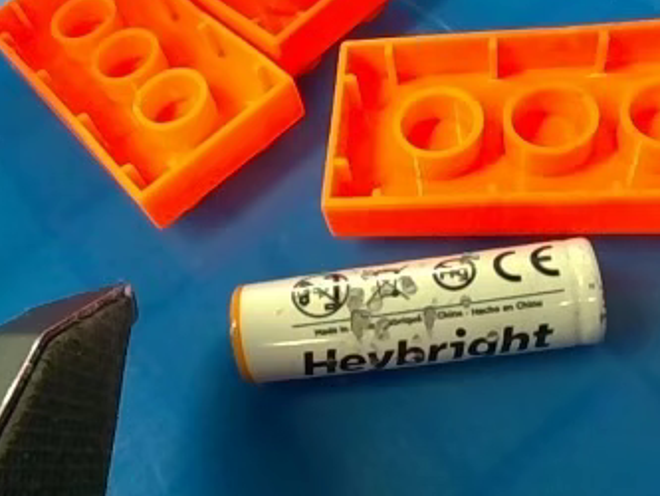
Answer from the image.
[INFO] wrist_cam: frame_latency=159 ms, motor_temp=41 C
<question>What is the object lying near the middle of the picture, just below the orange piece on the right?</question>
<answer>A white Heybright battery</answer>
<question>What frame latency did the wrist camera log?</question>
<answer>159 ms</answer>
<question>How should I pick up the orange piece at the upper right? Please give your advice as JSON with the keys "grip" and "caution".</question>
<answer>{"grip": "pinch it across its two long outer walls", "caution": "keep clear of its neighbours so they don't get knocked"}</answer>
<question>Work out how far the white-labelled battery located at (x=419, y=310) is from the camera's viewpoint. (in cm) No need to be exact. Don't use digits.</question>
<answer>Ten centimetres.</answer>
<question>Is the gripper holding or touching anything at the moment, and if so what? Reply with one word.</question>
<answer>Nothing</answer>
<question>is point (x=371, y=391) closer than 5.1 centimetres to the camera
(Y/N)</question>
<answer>N.</answer>
